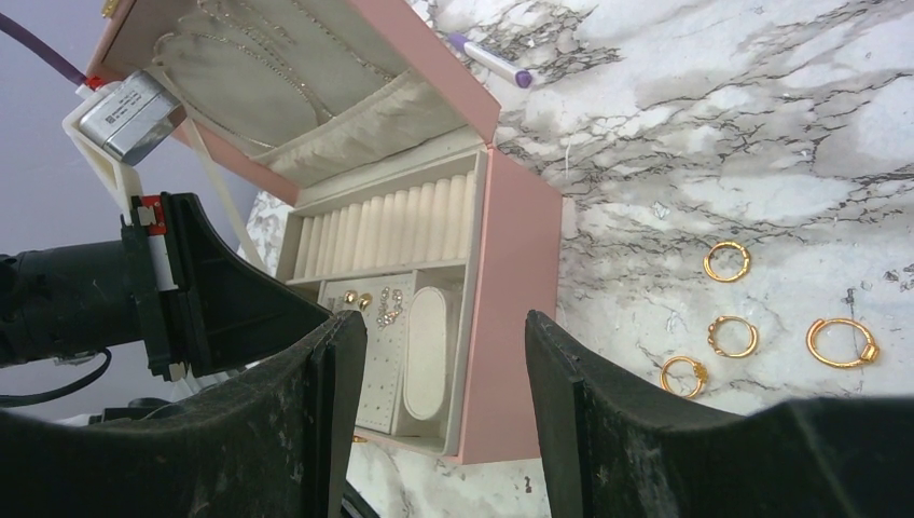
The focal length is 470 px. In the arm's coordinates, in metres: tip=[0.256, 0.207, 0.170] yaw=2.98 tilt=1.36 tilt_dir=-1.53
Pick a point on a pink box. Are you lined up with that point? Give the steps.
Pink box: pixel (318, 177)
Where the gripper would land if lowered vertically: (642, 379)
Offset right in the picture ≈ -0.205 m
Offset up in the picture ≈ 0.175 m
Picture right, in the arm's axes = (cos(yaw), sin(yaw)) = (cos(2.98), sin(2.98)) = (-0.987, 0.161)
Picture up, in the arm's axes = (-sin(yaw), cos(yaw)) = (-0.161, -0.987)
Move = offset right × picture right + offset up × picture up = -0.205 × (-0.987, 0.161) + 0.175 × (-0.161, -0.987) = (0.174, -0.206) m
Goal = tip + move = (0.256, 0.207) + (0.174, -0.206) = (0.430, 0.001) m
Length of the move = √(0.174² + (-0.206)²) = 0.270 m
Lined up (within 0.02 m)? 0.270 ≥ 0.02, so no
